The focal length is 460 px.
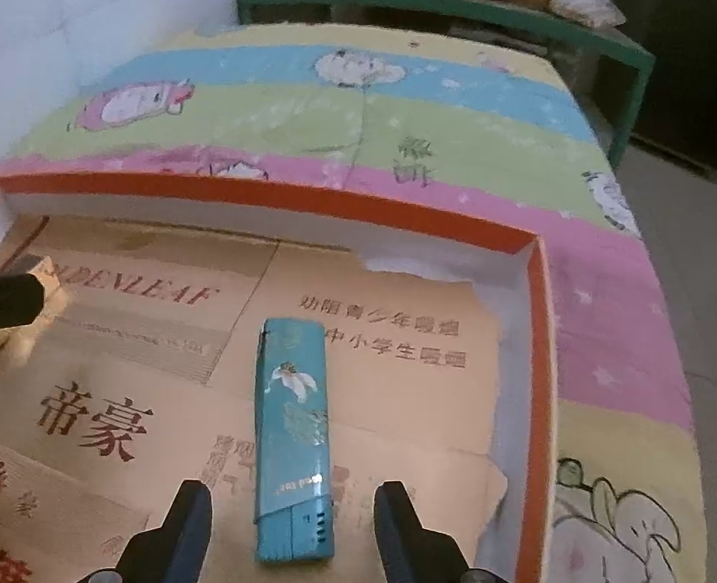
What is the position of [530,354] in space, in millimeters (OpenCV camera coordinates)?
(62, 20, 156)

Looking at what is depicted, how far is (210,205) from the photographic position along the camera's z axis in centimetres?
20.8

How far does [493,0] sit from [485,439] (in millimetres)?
906

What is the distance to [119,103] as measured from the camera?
355mm

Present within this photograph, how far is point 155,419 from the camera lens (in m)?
0.14

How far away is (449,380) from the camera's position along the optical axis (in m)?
0.17

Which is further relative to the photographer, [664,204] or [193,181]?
[664,204]

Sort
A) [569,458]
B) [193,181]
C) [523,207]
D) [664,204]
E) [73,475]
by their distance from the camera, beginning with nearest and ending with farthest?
[73,475] < [569,458] < [193,181] < [523,207] < [664,204]

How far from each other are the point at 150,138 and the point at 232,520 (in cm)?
27.4

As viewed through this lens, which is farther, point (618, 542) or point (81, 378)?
point (81, 378)

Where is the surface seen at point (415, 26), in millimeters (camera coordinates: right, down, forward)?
(212, -888, 1359)

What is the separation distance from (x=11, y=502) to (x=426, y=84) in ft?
1.34

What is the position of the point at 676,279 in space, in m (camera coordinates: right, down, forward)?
(0.884, -0.076, 1.069)

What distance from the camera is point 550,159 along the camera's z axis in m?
0.30

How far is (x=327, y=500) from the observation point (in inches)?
4.83

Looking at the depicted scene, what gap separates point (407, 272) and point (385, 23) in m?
1.45

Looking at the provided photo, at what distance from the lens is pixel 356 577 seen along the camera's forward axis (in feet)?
0.38

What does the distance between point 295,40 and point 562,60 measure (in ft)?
5.39

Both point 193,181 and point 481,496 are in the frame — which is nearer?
point 481,496

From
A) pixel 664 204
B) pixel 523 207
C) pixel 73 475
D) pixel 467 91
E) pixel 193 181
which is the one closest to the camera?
pixel 73 475

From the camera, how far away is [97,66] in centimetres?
43.2

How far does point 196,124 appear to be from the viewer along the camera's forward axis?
0.31 meters

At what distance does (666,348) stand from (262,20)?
94.9 cm
